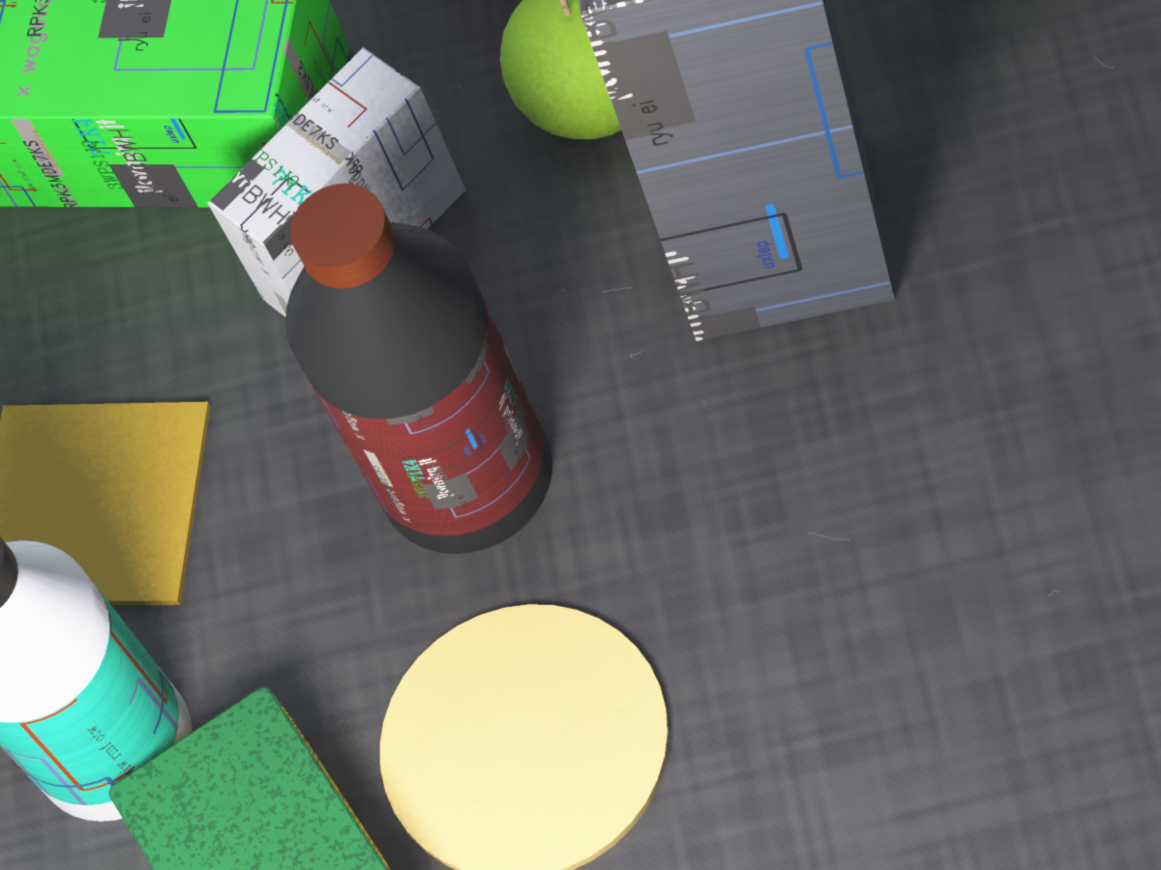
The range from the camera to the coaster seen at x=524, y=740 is 1.12 m.
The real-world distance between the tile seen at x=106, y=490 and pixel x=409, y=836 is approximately 0.18 m.
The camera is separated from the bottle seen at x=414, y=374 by 1.05 m.
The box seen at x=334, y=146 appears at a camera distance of 1.16 m.
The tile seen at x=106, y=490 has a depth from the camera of 1.20 m.
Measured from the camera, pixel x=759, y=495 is 1.15 m away.
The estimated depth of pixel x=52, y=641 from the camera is 1.04 m.
